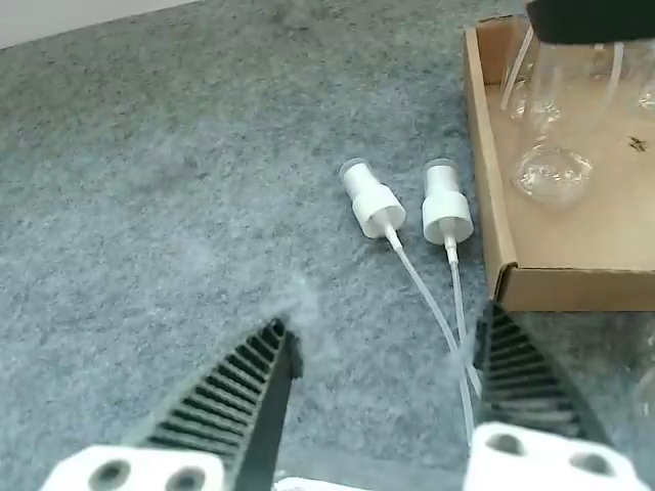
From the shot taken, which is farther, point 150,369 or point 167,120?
point 167,120

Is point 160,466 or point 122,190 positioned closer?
point 160,466

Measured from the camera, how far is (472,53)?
0.238 metres

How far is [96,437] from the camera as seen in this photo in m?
0.206

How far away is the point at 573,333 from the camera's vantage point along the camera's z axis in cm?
19.4

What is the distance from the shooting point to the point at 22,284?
26.1cm

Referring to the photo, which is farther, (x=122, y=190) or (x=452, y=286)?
(x=122, y=190)

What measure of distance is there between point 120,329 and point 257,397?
0.546 ft

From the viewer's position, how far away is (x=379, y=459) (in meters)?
0.182

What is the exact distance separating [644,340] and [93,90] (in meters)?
0.378

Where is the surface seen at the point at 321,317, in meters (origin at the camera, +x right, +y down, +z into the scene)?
(-0.002, 0.034, 0.218)

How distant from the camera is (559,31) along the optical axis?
0.135 meters

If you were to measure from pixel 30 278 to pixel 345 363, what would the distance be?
189 millimetres

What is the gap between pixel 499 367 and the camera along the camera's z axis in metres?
0.102

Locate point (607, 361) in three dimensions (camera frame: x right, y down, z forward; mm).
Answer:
(113, 47, 186)

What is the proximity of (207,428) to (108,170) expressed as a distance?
258 millimetres

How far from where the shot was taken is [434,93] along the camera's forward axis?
0.284 metres

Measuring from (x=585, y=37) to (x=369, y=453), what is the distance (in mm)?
160

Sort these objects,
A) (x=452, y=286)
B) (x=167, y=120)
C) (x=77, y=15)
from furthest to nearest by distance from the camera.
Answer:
(x=77, y=15)
(x=167, y=120)
(x=452, y=286)

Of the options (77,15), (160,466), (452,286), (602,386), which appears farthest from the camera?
(77,15)

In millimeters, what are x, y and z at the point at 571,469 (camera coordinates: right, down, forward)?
(39, 36, 74)

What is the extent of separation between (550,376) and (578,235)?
0.139 meters

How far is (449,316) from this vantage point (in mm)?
207
